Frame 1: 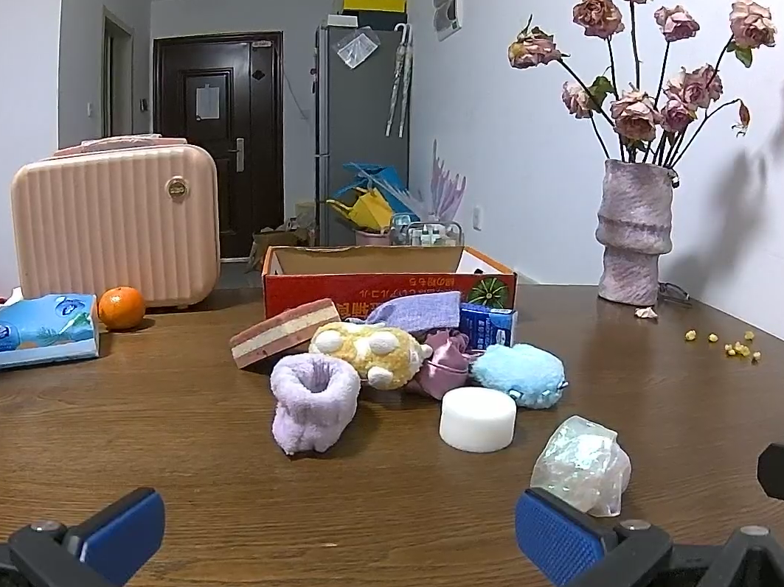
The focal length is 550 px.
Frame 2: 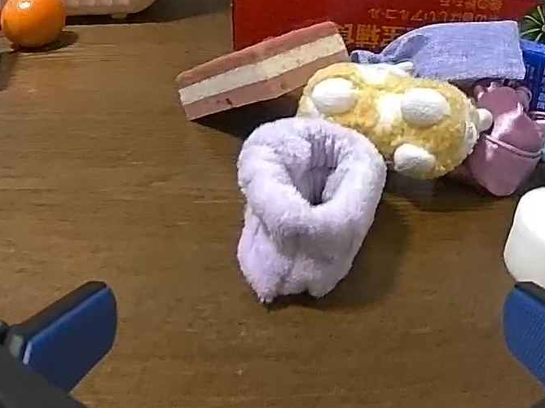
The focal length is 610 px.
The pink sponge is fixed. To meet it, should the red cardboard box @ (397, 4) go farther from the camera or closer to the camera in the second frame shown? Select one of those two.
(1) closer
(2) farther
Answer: 1
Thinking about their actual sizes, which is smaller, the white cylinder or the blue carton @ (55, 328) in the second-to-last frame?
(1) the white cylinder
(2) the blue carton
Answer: 1
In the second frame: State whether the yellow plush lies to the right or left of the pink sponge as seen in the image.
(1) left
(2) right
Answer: 2
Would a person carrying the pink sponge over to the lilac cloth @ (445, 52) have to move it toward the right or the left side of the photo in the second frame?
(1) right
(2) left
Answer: 1
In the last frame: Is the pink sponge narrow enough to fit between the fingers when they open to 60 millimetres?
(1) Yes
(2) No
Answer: 1
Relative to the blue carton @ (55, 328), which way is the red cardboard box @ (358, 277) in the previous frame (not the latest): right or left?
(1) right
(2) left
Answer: 1
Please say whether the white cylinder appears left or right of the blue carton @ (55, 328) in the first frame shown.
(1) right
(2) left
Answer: 1
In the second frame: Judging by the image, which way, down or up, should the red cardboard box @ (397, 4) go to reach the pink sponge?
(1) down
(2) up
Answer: 1
